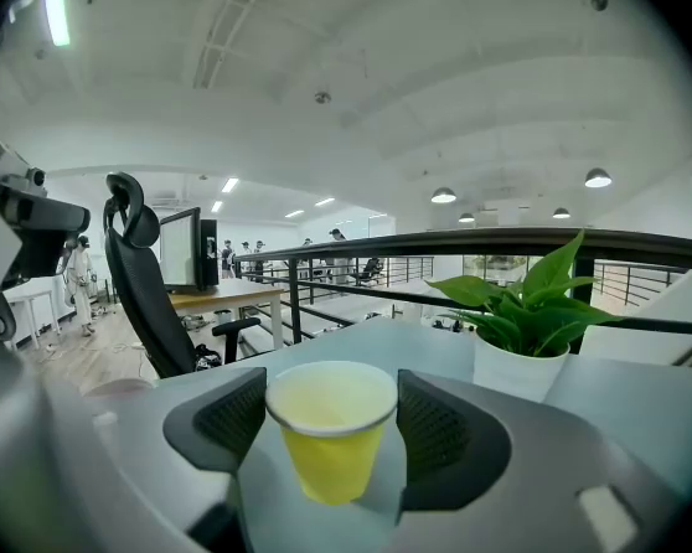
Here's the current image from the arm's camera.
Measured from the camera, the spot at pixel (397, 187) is 5.092 metres away.
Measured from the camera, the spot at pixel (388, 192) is 4.871 metres away.
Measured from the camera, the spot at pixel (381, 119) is 3.049 metres away.
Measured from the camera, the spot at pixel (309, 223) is 5.556 metres away.
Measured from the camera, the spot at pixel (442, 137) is 3.346 metres away.
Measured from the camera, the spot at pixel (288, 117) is 2.507 metres away.
